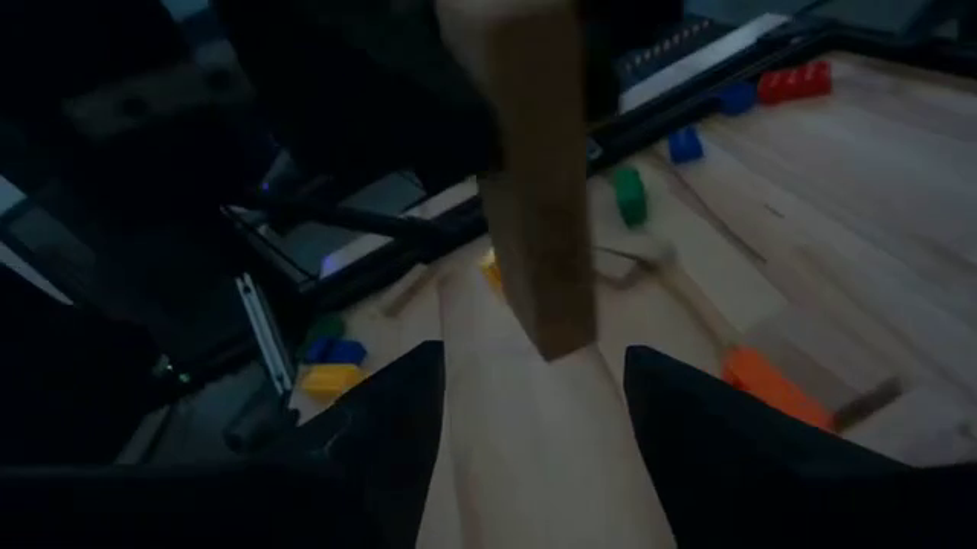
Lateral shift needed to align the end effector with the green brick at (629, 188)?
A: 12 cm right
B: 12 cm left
A: 12 cm right
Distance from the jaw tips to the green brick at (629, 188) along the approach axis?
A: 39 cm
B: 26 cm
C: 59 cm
A: 39 cm
